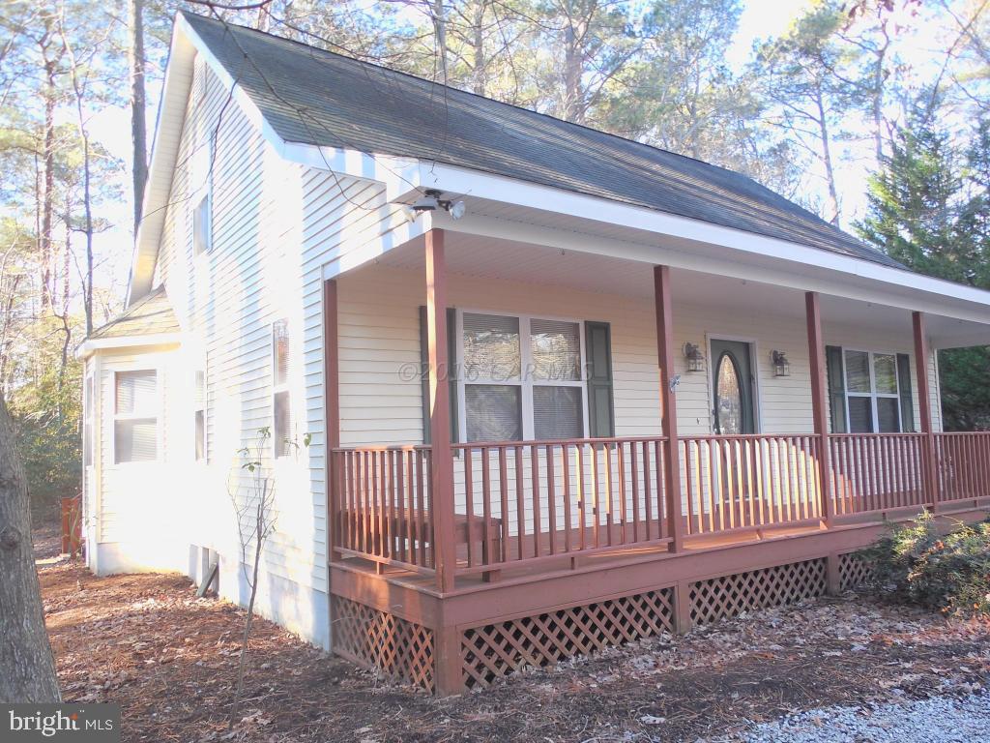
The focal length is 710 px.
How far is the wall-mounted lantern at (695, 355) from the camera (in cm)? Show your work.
Endpoints: (691, 342), (695, 372)
Actual size ≈ 36.6 cm
Size in the image = √((695 - 691)² + (372 - 342)²) = 30 px
Depth = focal length · actual size / size in the image = 710 · 36.6 / 30 = 866.2 cm
